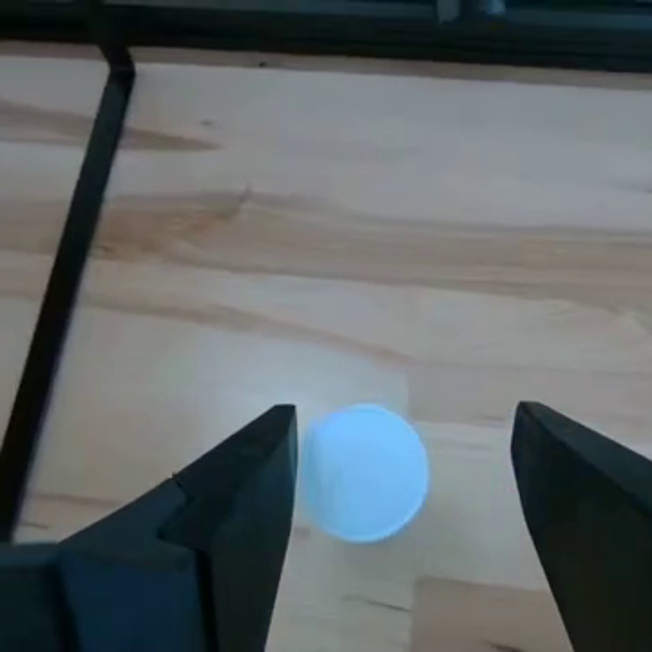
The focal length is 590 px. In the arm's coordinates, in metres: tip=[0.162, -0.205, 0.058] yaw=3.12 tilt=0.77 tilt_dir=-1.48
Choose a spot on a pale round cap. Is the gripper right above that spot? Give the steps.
Pale round cap: pixel (364, 473)
Spot straight below the gripper: (410, 435)
Offset right in the picture ≈ -0.009 m
Offset up in the picture ≈ -0.007 m
Picture right, in the arm's axes = (cos(yaw), sin(yaw)) = (cos(3.12), sin(3.12)) = (-1.000, 0.022)
Picture up, in the arm's axes = (-sin(yaw), cos(yaw)) = (-0.022, -1.000)
Move = offset right × picture right + offset up × picture up = -0.009 × (-1.000, 0.022) + (-0.007) × (-0.022, -1.000) = (0.009, 0.007) m
Goal = tip + move = (0.162, -0.205) + (0.009, 0.007) = (0.171, -0.198) m
Length of the move = √(0.009² + 0.007²) = 0.011 m
Lined up (within 0.02 m)? 0.011 < 0.02, so yes
